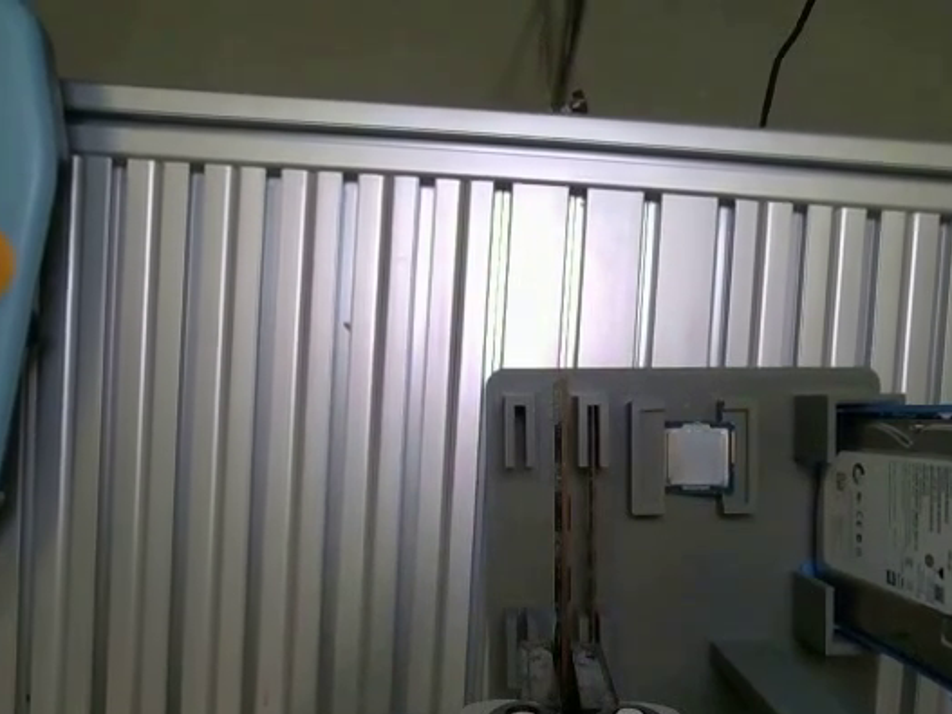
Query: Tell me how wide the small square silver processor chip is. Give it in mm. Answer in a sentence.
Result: The span of the small square silver processor chip from edge to edge is 31 mm.
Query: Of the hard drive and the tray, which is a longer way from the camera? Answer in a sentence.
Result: Comparing the hard drive with the tray, the object at greater depth is the tray.
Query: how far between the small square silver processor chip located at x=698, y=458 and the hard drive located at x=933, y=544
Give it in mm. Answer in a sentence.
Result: Measured in 3D, the distance from the small square silver processor chip to the hard drive is 114 mm.
